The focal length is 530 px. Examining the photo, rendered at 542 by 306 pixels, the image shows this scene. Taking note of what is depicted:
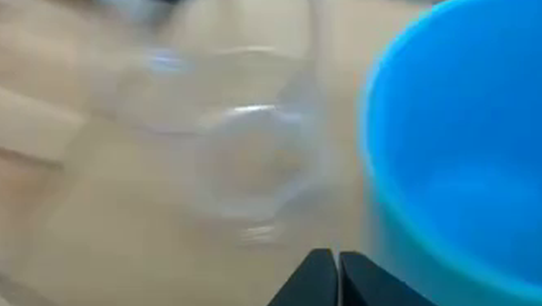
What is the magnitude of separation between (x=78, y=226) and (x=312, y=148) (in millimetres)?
110

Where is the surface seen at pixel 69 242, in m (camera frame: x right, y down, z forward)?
(-0.088, 0.039, 0.236)

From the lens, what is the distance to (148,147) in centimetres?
25.6

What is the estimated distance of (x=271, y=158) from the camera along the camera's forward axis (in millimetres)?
240

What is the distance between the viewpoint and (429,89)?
0.163 meters

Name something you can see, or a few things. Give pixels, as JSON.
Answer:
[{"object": "clear cup", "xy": [225, 125]}]

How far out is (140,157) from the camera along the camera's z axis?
0.254 metres

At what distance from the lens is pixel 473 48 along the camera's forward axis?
0.156 meters

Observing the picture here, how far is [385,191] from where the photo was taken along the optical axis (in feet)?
0.408

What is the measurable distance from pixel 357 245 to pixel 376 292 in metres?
0.129

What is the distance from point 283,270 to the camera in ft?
0.690

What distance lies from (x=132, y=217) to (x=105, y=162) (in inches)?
1.39

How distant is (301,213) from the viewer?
222 mm

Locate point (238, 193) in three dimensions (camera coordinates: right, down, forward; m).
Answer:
(-0.014, 0.018, 0.233)

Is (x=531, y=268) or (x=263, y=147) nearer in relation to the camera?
(x=531, y=268)

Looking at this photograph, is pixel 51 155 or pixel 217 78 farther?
pixel 51 155

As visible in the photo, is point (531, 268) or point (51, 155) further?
point (51, 155)

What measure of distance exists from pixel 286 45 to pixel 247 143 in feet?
0.201
